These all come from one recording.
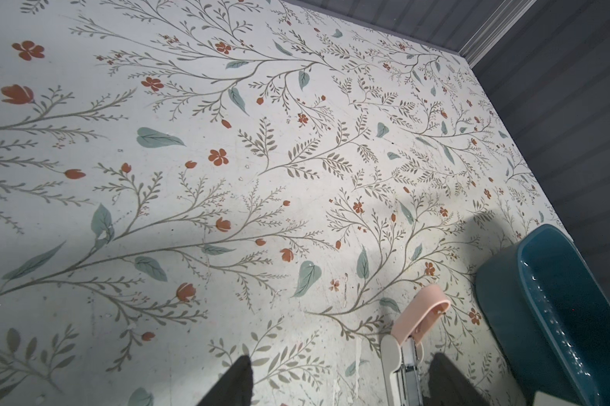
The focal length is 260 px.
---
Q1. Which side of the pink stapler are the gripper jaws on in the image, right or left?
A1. left

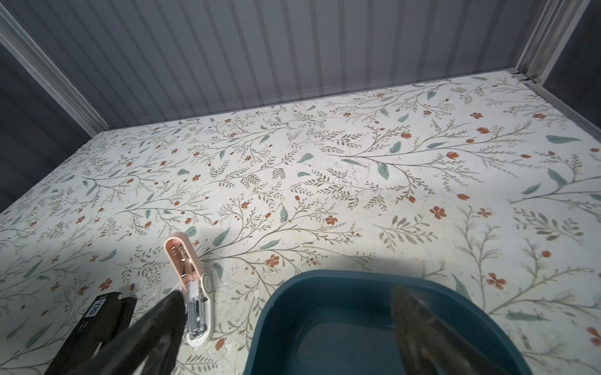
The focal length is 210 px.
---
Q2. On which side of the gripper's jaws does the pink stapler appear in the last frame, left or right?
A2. left

